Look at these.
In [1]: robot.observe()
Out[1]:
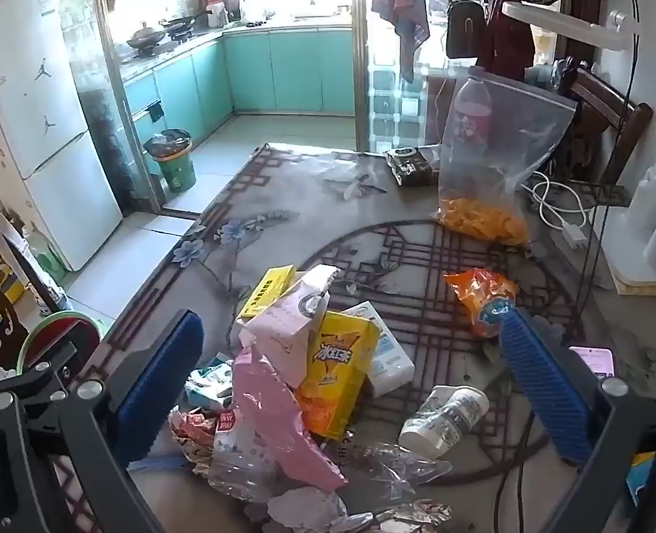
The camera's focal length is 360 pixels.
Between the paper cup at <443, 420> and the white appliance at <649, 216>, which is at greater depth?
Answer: The white appliance
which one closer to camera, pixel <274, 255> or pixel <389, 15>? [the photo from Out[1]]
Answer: Pixel <274, 255>
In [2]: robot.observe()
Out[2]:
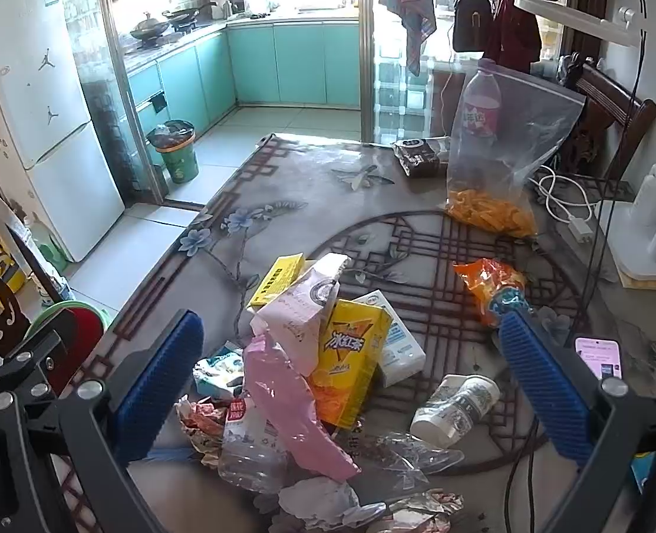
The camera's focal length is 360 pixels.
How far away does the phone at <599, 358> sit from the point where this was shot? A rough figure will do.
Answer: 0.36 m
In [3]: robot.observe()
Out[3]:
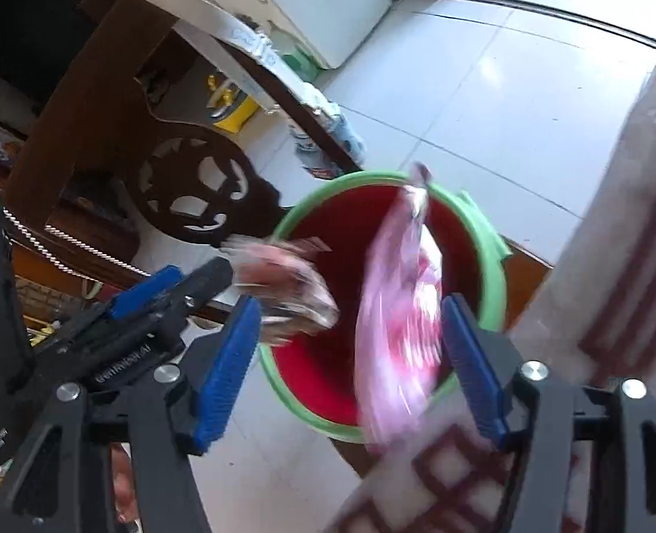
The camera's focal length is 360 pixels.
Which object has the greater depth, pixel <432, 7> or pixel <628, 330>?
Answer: Pixel <432, 7>
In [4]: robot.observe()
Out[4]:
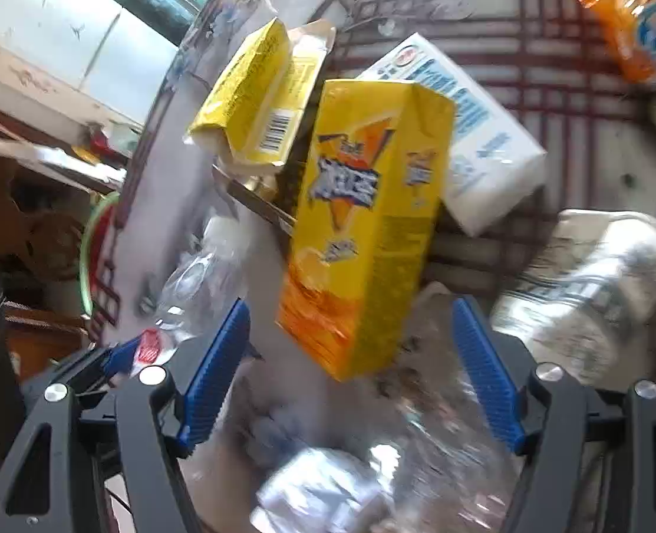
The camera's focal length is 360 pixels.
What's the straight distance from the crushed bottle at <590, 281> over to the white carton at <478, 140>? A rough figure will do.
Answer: 0.08 m
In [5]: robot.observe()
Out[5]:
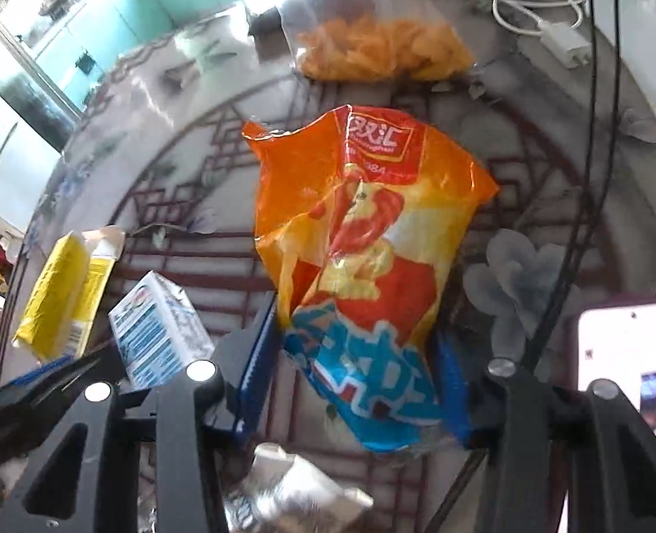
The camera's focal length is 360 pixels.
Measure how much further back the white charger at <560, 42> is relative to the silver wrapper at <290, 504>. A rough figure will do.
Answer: 0.07 m
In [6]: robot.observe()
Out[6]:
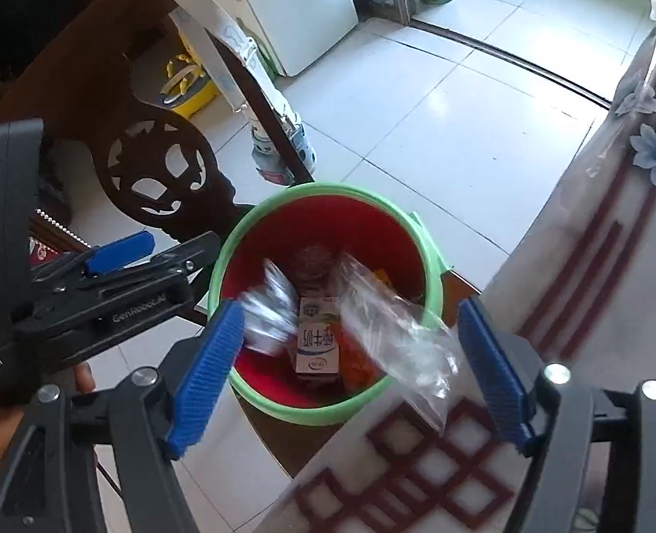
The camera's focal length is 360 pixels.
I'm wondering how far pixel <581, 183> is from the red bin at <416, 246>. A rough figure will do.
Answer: 0.16 m
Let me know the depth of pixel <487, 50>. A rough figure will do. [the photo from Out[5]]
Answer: 0.26 m
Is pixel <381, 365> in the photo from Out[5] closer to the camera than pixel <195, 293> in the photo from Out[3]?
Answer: Yes
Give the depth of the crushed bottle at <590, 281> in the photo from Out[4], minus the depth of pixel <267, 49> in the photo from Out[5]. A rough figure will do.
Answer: -0.24 m
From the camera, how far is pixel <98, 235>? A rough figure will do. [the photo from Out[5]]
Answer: 0.30 m
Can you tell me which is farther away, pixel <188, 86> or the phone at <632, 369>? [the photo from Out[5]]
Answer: Pixel <188, 86>
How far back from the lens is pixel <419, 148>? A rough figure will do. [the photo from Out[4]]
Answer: 0.13 m
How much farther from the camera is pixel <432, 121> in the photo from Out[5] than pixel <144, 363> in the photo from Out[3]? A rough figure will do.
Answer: 0.12 m
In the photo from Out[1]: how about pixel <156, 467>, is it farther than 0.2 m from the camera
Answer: Yes
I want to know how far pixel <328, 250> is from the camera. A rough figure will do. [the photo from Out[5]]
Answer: 0.11 m
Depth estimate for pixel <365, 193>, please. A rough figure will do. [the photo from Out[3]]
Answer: 0.35 m
